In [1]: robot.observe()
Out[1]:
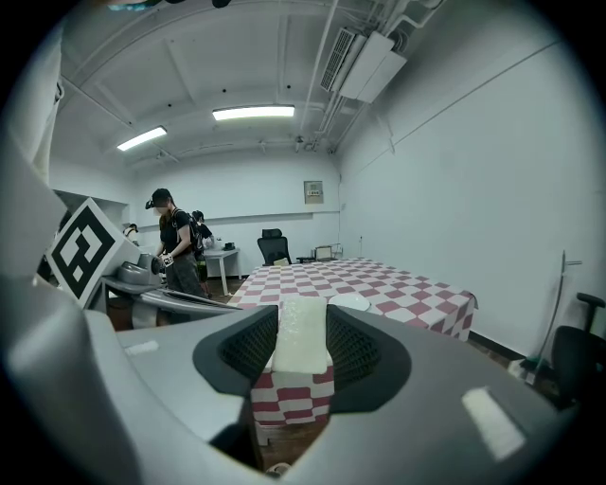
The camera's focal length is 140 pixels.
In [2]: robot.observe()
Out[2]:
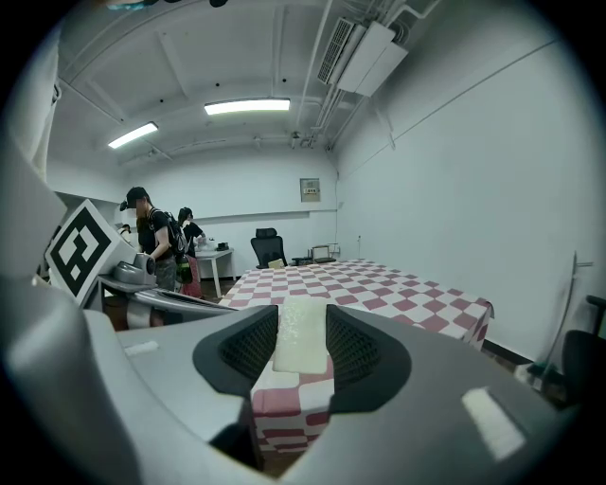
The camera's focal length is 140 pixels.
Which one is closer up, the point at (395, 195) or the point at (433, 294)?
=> That would be the point at (433, 294).
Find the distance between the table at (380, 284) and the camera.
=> Its depth is about 64 centimeters.
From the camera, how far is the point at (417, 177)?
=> Its depth is about 125 centimeters.
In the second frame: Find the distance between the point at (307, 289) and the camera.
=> Roughly 68 centimeters.
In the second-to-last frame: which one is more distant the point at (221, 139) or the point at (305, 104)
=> The point at (221, 139) is the farther one.
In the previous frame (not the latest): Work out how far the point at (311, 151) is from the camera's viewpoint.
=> Around 317 centimeters.
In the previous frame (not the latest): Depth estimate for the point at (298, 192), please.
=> Somewhere near 317 centimeters.
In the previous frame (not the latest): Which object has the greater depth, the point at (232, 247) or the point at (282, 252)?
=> The point at (232, 247), I'd say.
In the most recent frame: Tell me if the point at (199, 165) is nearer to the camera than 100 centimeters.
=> nope
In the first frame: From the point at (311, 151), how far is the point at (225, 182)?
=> Best guess: 214 centimeters.
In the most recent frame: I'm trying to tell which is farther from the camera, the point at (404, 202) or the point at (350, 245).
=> It's the point at (350, 245).
